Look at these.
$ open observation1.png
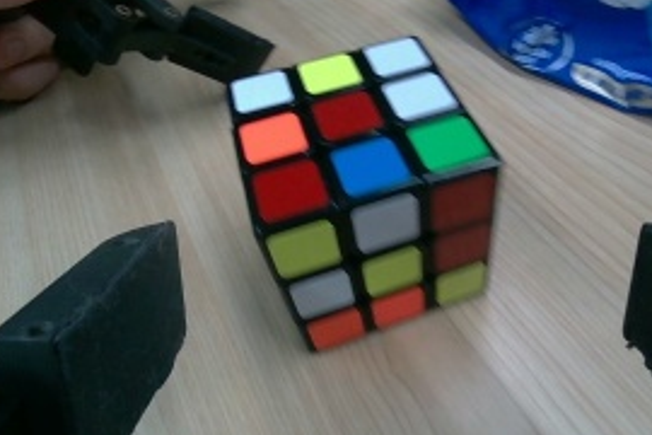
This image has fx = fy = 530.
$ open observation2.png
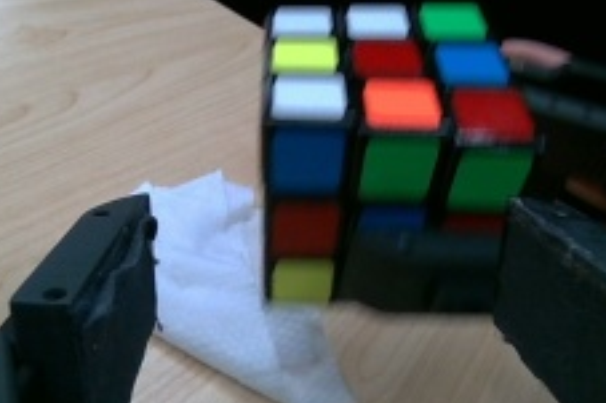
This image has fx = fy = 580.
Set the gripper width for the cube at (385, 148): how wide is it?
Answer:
~2.1 inches.
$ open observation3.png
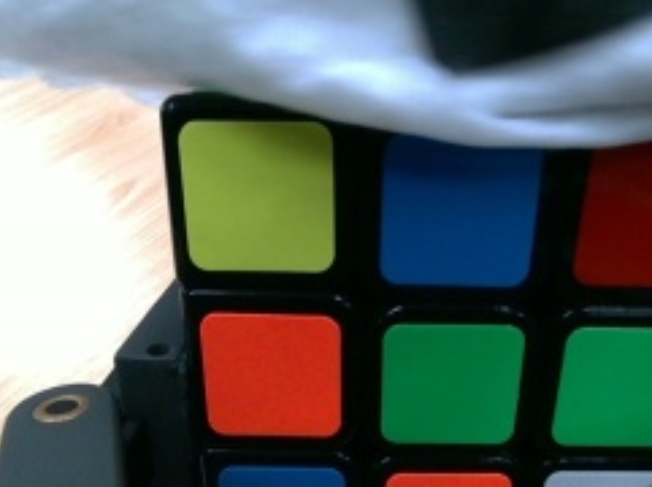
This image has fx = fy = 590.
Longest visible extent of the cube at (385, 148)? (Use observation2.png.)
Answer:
~2.9 inches.
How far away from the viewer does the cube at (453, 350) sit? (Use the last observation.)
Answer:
~2.7 inches.
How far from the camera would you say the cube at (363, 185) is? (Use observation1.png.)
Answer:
~4.6 inches.
